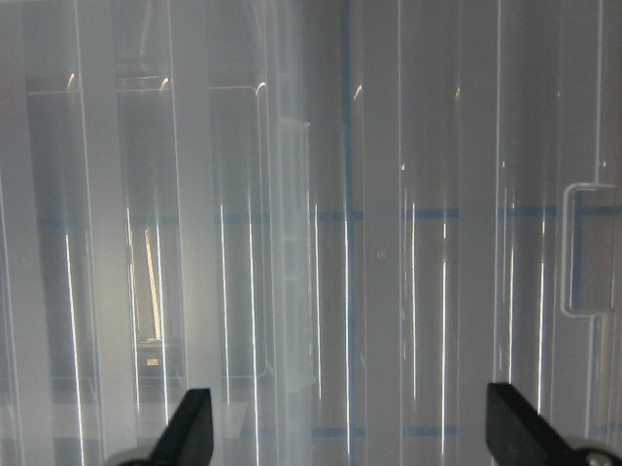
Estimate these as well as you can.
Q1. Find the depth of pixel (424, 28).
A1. 45.8 cm.

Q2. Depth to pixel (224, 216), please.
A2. 47.6 cm.

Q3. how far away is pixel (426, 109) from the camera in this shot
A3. 46.6 cm.

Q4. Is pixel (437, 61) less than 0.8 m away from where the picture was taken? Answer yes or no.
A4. Yes.

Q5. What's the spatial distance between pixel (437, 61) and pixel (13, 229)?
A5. 47.8 cm.

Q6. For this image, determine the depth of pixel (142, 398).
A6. 49.5 cm.

